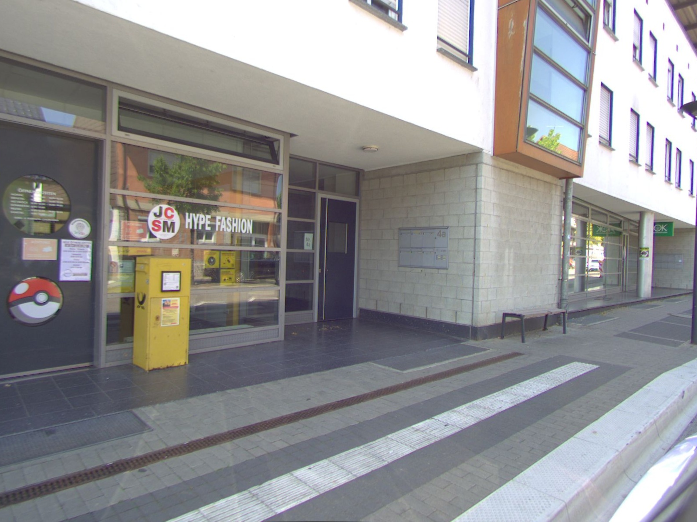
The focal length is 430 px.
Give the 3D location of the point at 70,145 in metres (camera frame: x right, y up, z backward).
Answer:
(-2.93, 1.17, -4.35)

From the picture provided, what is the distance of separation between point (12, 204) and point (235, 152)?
2628 millimetres

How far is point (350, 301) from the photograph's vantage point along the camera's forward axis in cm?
898

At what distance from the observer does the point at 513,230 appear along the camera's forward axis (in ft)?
26.1

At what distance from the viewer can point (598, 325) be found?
957 centimetres

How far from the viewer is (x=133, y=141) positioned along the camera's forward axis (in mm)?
4715

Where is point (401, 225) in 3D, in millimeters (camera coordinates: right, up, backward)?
(1015, 661, -8409)

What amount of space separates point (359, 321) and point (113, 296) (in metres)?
5.09

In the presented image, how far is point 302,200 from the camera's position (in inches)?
413

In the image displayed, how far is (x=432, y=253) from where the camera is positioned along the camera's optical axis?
788 centimetres

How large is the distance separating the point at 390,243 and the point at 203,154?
4.27m

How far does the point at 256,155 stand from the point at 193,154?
1005 mm

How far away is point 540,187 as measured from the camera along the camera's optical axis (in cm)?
870

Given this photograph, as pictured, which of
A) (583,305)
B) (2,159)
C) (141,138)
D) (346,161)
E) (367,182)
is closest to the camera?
(2,159)

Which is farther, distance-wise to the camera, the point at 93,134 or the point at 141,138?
the point at 141,138

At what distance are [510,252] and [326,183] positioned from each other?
439 cm

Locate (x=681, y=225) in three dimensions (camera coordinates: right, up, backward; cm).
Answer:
(1561, 164, -2155)

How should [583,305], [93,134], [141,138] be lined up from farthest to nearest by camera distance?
1. [583,305]
2. [141,138]
3. [93,134]

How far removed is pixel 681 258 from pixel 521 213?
18656 millimetres

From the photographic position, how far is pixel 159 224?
5.04 metres

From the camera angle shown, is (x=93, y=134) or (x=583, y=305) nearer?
(x=93, y=134)

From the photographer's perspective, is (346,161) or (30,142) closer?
(30,142)

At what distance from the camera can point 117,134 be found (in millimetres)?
4618
